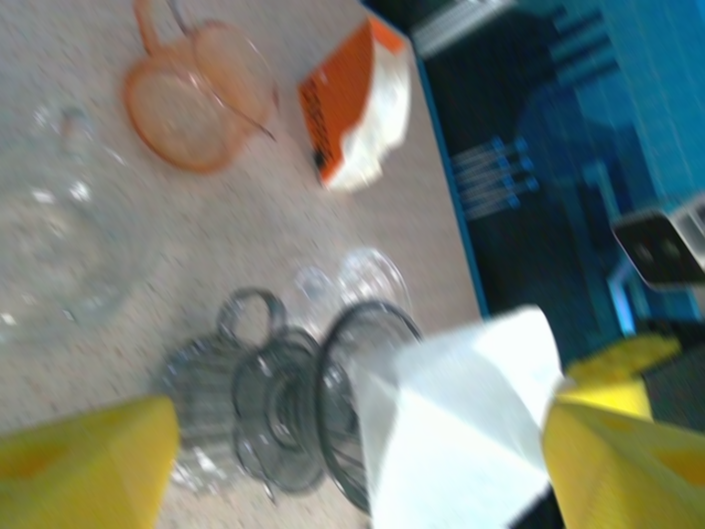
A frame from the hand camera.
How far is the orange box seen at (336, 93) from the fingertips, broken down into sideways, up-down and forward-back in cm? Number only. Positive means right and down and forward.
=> (-2.6, -2.7, +42.7)
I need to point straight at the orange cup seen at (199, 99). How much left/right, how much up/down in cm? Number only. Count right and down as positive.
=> (-14.8, -2.9)
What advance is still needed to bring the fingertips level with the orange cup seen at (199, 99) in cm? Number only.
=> 34.8
